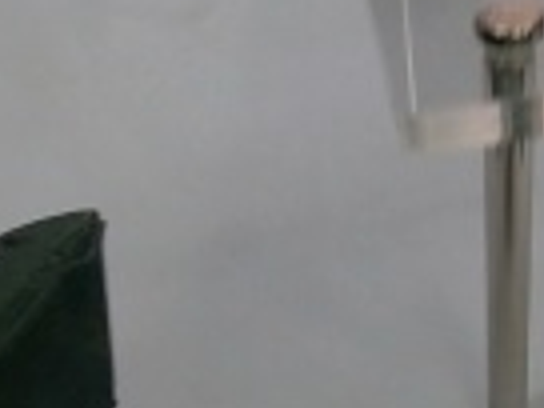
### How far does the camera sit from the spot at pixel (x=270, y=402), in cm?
14.5 cm

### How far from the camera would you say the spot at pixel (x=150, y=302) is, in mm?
162 mm

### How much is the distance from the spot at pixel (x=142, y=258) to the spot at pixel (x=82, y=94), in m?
0.052 m

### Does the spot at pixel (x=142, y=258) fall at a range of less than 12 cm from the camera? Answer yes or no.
No

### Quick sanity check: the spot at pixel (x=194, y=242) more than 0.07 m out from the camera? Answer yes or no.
Yes

